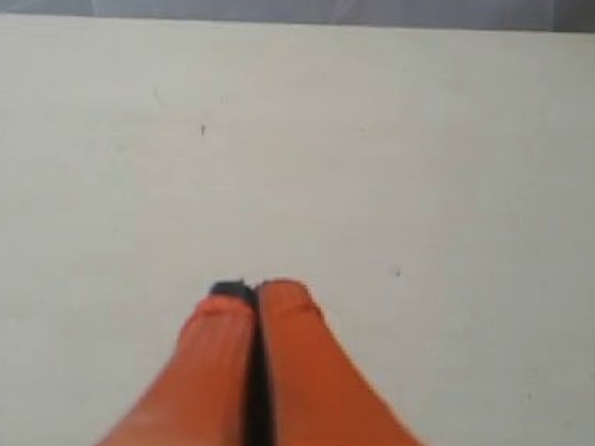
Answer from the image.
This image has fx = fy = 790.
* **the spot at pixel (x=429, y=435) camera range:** 36 centimeters
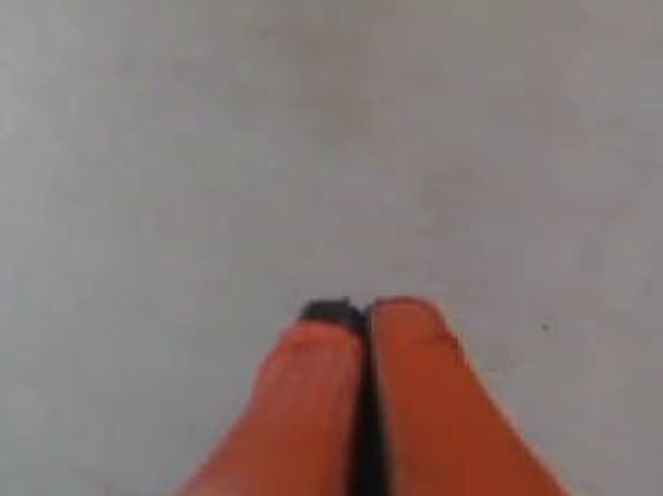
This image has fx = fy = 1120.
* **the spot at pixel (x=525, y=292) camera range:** 34 centimeters
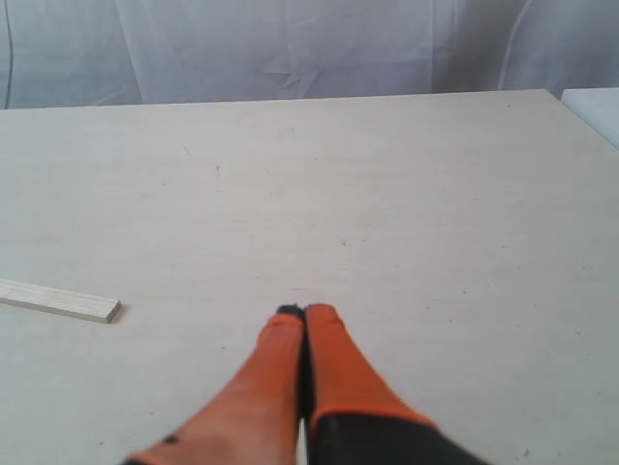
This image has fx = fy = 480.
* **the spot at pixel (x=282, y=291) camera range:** 37 centimeters
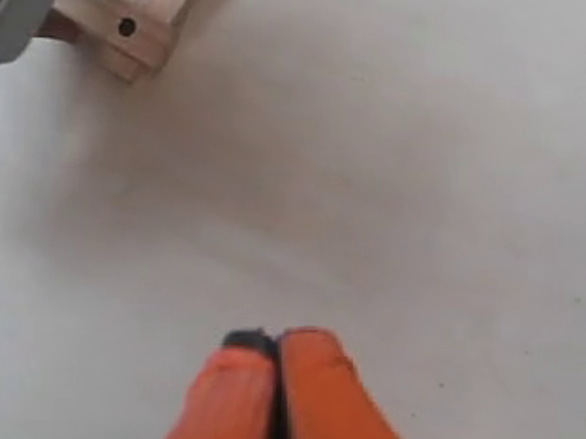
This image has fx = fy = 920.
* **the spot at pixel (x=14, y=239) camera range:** 35 centimeters
